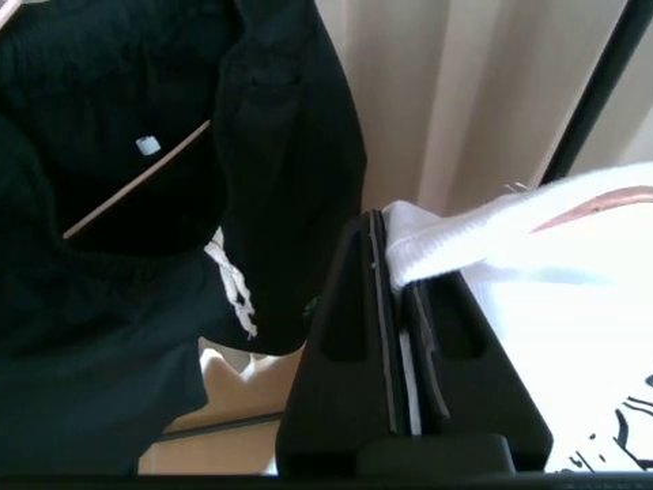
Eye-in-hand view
**Which is closest to the camera between the point at x=372, y=56 and the point at x=444, y=180?
A: the point at x=372, y=56 B: the point at x=444, y=180**
A

**How far from the camera would you say the point at x=127, y=64 is?
A: 306mm B: 1098mm C: 580mm**
A

**Give me the range from the camera to the point at x=176, y=37.
A: 326mm B: 577mm**
A

**Estimate the camera's range to the point at x=532, y=110.
A: 1254mm B: 669mm C: 357mm D: 2349mm**
B

**I want to know how far the point at x=372, y=56 is from the point at x=176, y=37.
A: 156mm B: 334mm**
B

